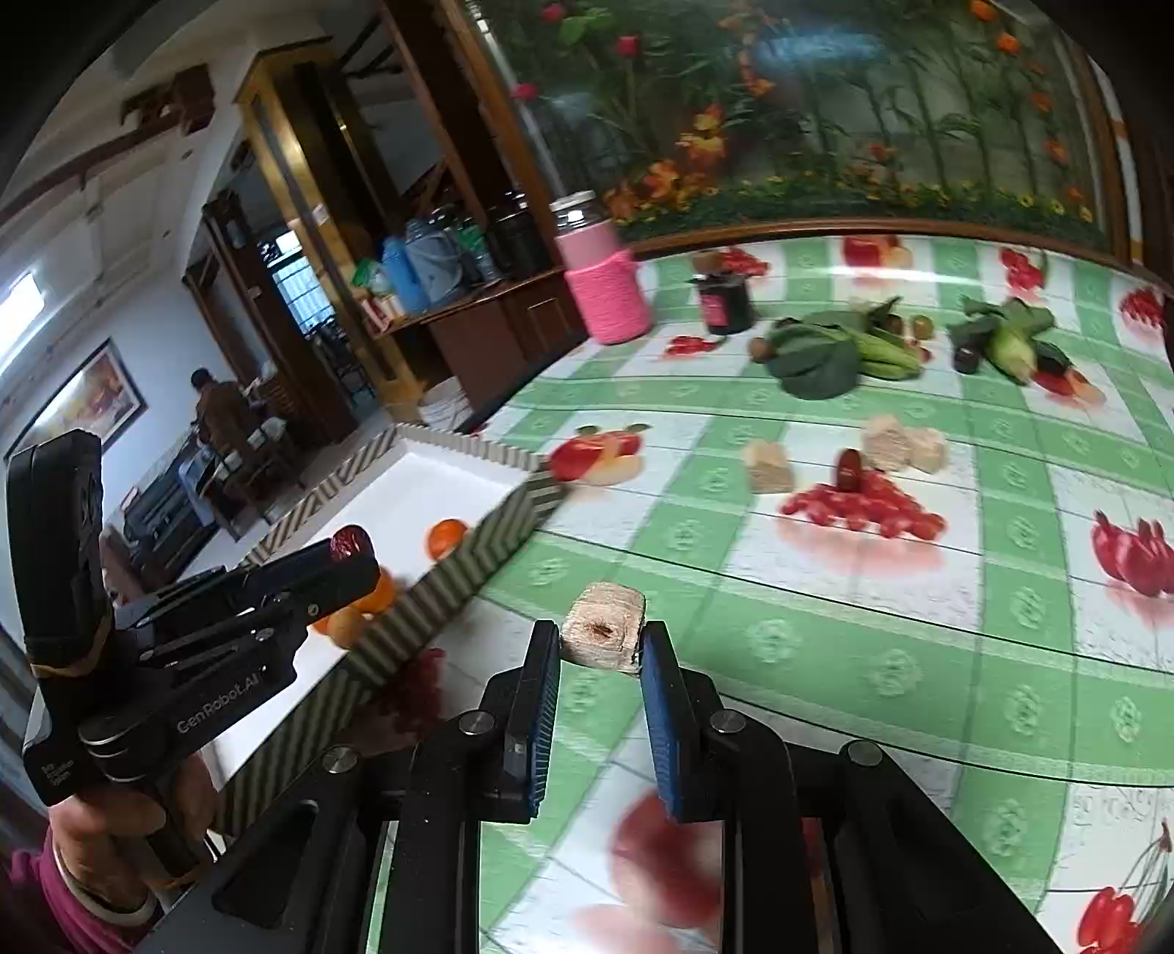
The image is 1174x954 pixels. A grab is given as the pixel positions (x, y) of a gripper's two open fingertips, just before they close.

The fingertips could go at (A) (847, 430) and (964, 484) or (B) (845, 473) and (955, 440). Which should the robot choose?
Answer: A

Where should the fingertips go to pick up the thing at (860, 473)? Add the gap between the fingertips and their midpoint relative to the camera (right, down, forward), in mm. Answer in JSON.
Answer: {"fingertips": [[859, 426], [914, 487]], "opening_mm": 67, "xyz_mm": [176, -41, 228]}

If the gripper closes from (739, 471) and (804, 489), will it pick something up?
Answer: Yes

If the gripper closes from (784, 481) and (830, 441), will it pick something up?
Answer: No

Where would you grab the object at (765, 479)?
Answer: [[738, 502], [795, 460]]

